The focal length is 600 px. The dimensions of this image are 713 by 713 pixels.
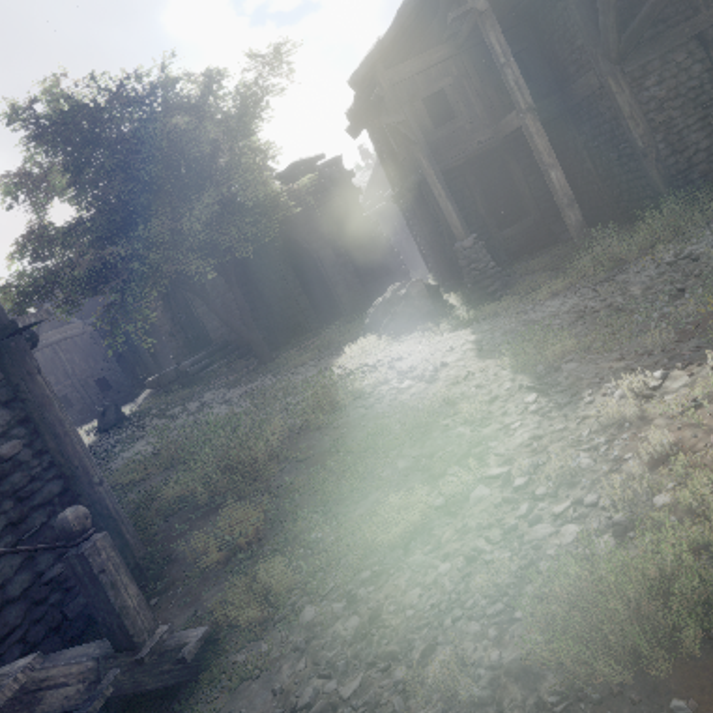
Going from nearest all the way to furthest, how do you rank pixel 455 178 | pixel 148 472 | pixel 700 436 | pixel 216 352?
pixel 700 436, pixel 148 472, pixel 455 178, pixel 216 352

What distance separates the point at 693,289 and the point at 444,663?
22.4ft

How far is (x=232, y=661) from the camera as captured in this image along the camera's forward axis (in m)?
5.53

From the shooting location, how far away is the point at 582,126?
15.8 m

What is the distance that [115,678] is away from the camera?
5.23 meters

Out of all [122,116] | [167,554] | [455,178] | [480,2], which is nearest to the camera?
[167,554]

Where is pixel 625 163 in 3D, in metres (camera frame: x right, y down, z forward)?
(7.05, -5.05, 14.76)

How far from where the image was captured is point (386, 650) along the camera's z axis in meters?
4.89

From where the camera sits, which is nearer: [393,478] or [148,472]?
[393,478]

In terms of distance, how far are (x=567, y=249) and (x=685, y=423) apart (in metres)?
11.0

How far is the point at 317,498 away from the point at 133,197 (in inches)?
568

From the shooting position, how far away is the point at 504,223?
21.3 metres

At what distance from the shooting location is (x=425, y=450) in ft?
26.4

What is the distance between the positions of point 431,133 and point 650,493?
44.3 ft

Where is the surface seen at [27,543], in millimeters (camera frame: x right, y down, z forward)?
(-3726, 2057, 7377)

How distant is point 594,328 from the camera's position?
966cm

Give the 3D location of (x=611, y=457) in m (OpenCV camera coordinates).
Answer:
(2.37, 0.90, 5.64)

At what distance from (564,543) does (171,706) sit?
3.66 meters

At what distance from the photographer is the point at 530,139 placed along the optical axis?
13.9m

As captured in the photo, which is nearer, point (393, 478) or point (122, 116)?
point (393, 478)

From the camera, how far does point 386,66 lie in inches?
683

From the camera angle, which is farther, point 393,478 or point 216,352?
point 216,352

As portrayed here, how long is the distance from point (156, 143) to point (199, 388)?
970 cm
